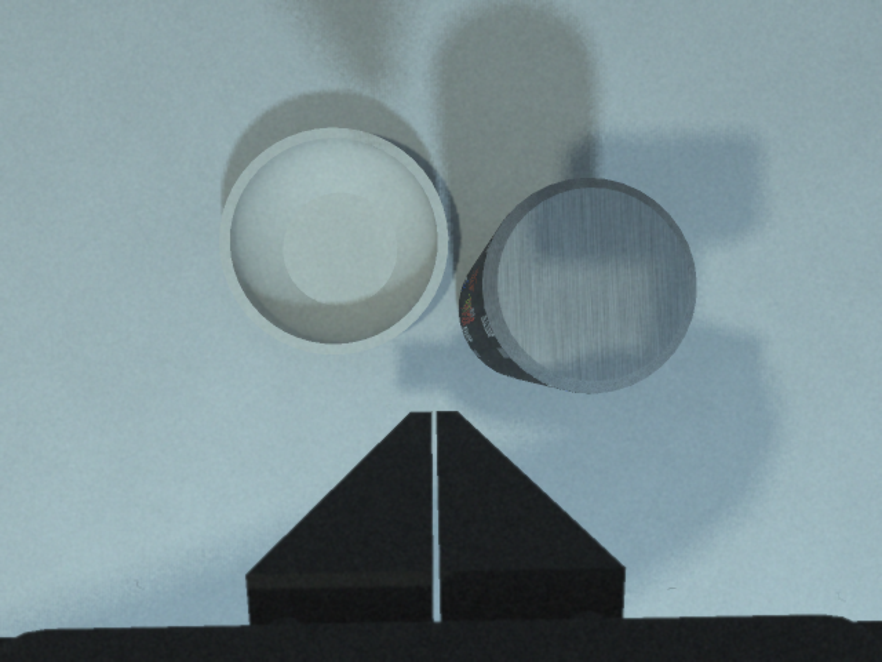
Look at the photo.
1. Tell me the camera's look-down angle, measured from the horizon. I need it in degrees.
87°
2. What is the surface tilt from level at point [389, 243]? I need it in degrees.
1°
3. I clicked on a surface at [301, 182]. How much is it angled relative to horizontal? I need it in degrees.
40°
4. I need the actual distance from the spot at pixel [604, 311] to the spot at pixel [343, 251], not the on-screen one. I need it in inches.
6.0 in
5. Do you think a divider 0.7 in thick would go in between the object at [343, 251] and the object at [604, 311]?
no
